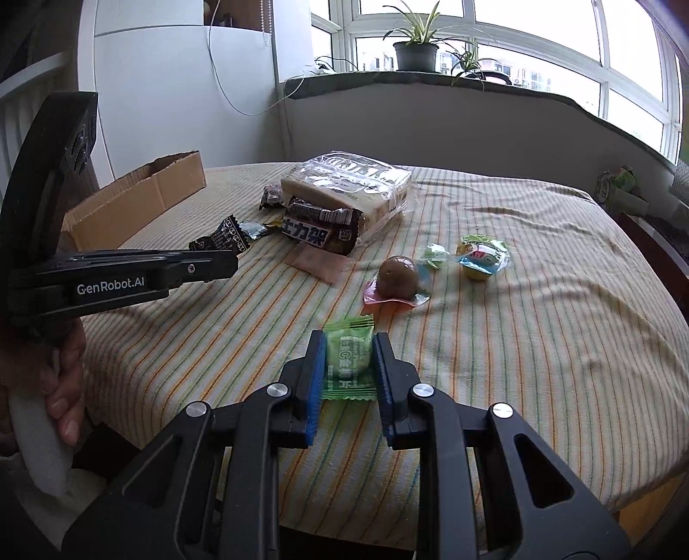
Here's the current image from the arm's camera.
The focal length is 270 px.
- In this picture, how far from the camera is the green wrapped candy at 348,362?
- 10.9 centimeters
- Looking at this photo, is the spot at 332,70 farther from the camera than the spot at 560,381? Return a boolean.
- true
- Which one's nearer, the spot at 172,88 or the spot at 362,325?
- the spot at 362,325
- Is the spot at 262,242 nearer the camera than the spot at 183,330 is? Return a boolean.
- false
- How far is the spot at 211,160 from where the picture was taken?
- 57.0 centimeters
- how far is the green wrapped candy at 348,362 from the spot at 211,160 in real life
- 66.0 centimeters
